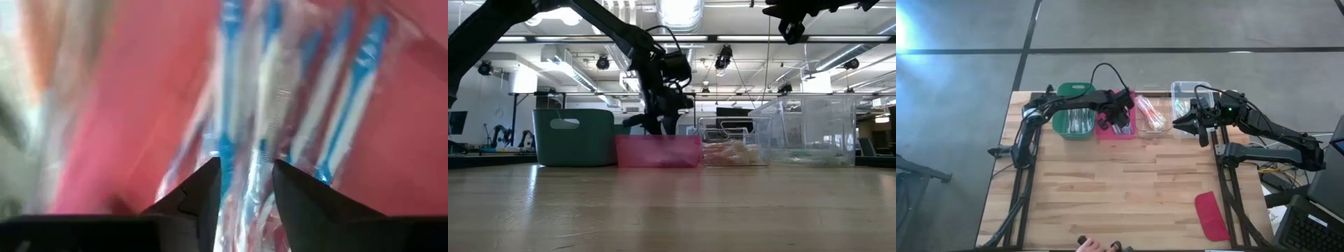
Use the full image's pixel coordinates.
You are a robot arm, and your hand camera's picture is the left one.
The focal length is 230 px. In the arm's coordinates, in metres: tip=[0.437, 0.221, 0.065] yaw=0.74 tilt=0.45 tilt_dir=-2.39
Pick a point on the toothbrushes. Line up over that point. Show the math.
Toothbrushes: pixel (349, 105)
Going straight down, the gripper lands at: (263, 146)
Error right in the picture ≈ 0.041 m
Error up in the picture ≈ 0.027 m
Picture right, in the arm's axes = (cos(yaw), sin(yaw)) = (cos(0.74), sin(0.74)) = (0.738, 0.674)
Picture up, in the arm's axes = (-sin(yaw), cos(yaw)) = (-0.674, 0.738)
Move = error right × picture right + error up × picture up = 0.041 × (0.738, 0.674) + 0.027 × (-0.674, 0.738) = (0.012, 0.048) m
Target = tip + move = (0.437, 0.221) + (0.012, 0.048) = (0.449, 0.269) m
Length of the move = √(0.012² + 0.048²) = 0.049 m
Already lined up (within 0.02 m)? 0.049 ≥ 0.02, so no
